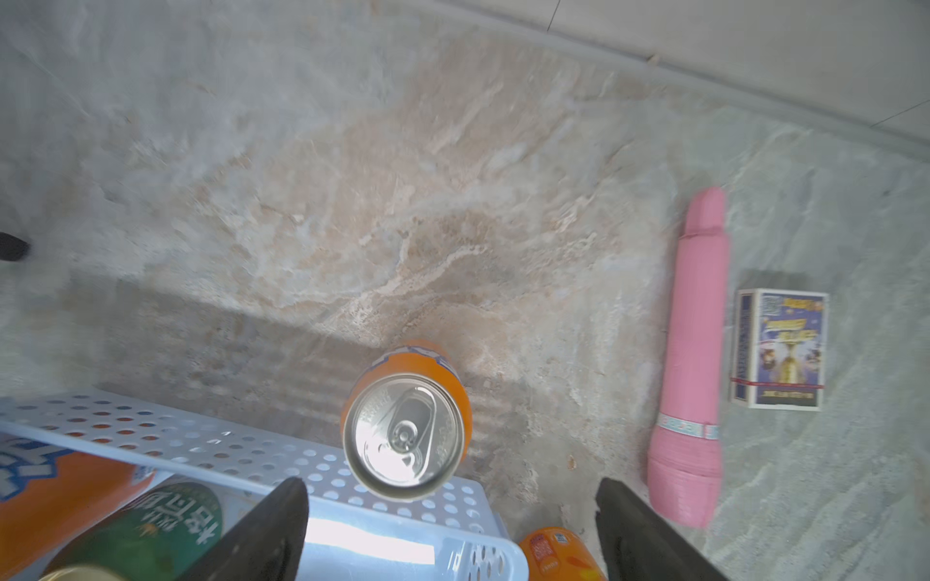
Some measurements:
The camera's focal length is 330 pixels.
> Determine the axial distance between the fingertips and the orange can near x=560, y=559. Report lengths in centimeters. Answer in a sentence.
Along the tool axis, the orange can near x=560, y=559 sits beyond the tool tip by 6.8 cm.
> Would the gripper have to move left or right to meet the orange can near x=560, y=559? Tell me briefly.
The orange can near x=560, y=559 lies to the gripper's right.
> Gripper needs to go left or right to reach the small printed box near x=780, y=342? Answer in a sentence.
The small printed box near x=780, y=342 lies to the gripper's right.
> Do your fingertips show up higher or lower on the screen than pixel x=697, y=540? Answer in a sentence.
In the picture, the fingertips appear higher than pixel x=697, y=540.
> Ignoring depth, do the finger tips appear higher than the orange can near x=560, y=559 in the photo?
Yes.
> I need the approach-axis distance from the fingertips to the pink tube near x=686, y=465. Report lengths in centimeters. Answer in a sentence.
The along-axis distance from the fingertips to the pink tube near x=686, y=465 works out to 9.9 cm.
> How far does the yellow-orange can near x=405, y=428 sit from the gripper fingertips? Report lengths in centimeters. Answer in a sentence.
From the fingertips, the distance to the yellow-orange can near x=405, y=428 comes to 5.7 cm.
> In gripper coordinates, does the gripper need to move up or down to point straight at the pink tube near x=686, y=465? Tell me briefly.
It's down in the gripper's frame.
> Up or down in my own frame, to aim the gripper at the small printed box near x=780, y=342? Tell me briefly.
It's down in the gripper's frame.
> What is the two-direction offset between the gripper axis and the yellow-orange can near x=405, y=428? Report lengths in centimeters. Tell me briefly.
Shift 2.2 cm to the left and 2.4 cm down.
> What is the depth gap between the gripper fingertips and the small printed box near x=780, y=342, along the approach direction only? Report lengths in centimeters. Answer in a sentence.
The axial distance from the jaws to the small printed box near x=780, y=342 is 15.8 cm.
